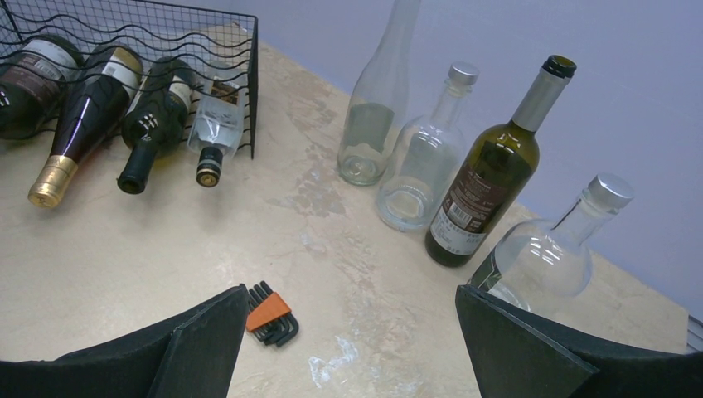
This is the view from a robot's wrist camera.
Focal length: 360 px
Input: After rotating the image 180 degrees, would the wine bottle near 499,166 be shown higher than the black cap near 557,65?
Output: yes
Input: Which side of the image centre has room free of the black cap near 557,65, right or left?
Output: left
